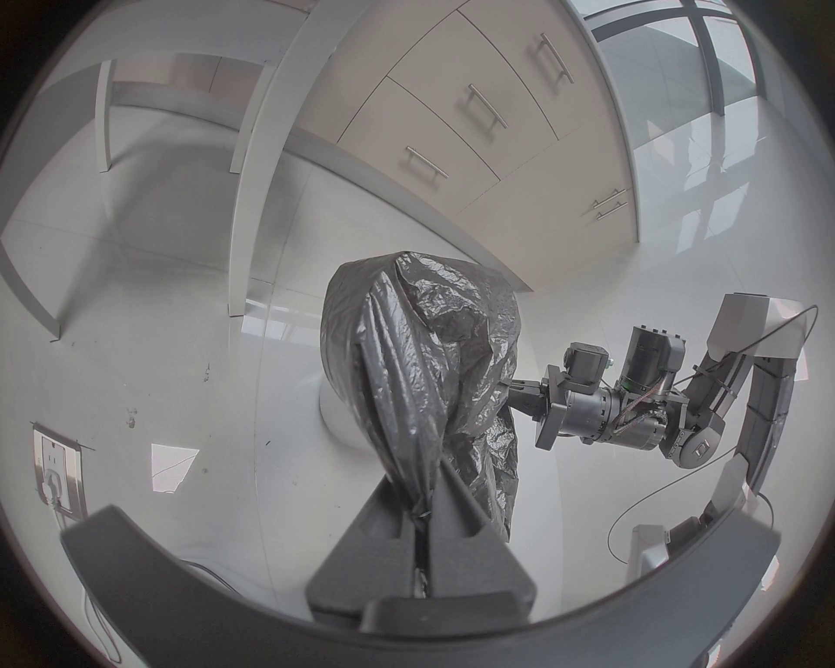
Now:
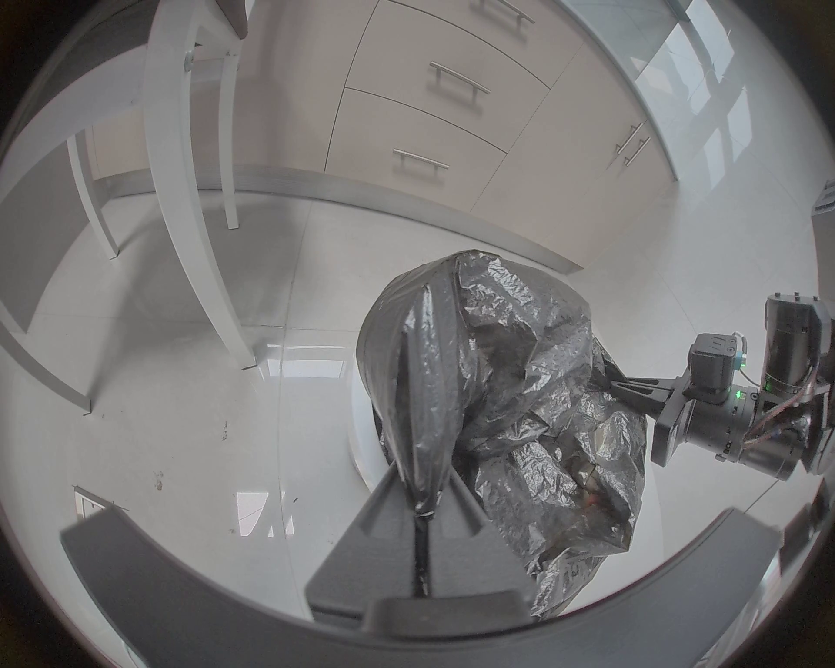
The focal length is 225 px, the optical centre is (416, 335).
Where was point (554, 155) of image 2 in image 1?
[539, 194]
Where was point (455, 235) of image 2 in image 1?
[432, 234]
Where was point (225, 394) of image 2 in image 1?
[210, 338]
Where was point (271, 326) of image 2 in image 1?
[261, 281]
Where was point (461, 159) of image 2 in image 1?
[460, 173]
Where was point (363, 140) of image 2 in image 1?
[383, 128]
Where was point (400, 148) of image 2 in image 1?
[412, 147]
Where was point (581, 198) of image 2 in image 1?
[548, 235]
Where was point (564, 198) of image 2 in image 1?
[534, 230]
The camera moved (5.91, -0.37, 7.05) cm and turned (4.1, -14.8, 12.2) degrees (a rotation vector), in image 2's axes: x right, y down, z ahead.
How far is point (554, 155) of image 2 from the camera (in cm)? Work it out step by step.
In image 1: (539, 194)
Lens distortion: too large to triangulate
Estimated depth ≈ 49.5 cm
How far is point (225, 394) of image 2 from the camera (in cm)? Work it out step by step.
In image 1: (210, 338)
Lens distortion: too large to triangulate
Estimated depth ≈ 27.0 cm
